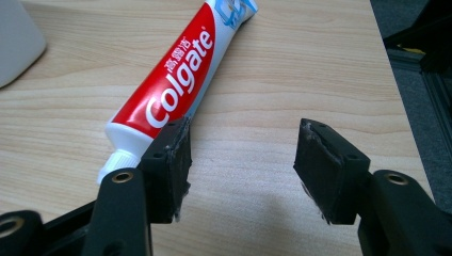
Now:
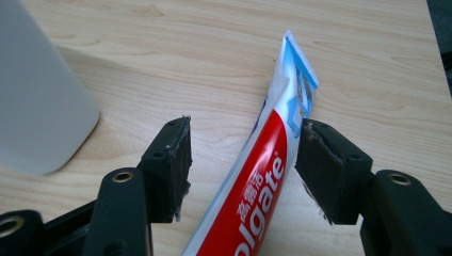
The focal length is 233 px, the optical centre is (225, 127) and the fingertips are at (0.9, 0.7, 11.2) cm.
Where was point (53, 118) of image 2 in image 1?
out of view
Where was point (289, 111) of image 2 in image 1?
[217, 1]
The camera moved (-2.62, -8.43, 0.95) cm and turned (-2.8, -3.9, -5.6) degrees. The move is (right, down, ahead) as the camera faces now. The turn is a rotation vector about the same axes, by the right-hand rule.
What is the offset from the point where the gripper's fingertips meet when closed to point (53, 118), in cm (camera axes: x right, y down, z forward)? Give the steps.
Same point in image 1: out of view, so can't triangulate
Estimated depth ≈ 14.7 cm
Right of the camera ≈ -11.0 cm
Down from the camera ≈ -0.6 cm
Offset = (right, down, depth) − fingertips = (-11.0, -0.6, 14.7) − (0.9, 0.7, 11.2) = (-11.9, -1.3, 3.5) cm
Between the fingers? no
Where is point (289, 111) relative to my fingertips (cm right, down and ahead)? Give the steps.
Same point in image 1: (217, 1)
Lens distortion: small
Corrected for the turn = (217, 1) rotated by (2.8, 3.9, 5.6) degrees = (246, -14)
Disparity in y = -14 − 111 = -125 px
Pixels from centre = -14 − 127 = -141 px
Depth = (focal length × move down − pixels from centre × move ahead) ÷ disparity = (233 × (-8.43) − (-141) × 0.95) ÷ (-125) = (-1964.19 − (-133.95)) ÷ (-125) = -1830.24 ÷ (-125) = 14.6 cm
Right of the camera = (x − centre x) × depth ÷ focal length = (289 − 225) × 14.6 ÷ 233 = 4.0 cm
Down from the camera = (y − centre y) × depth ÷ focal length = (111 − 127) × 14.6 ÷ 233 = -1.0 cm
Offset = (right, down, depth) − fingertips = (4.0, -1.0, 14.6) − (0.9, 0.7, 11.2) = (3.1, -1.7, 3.4) cm
Between the fingers? no
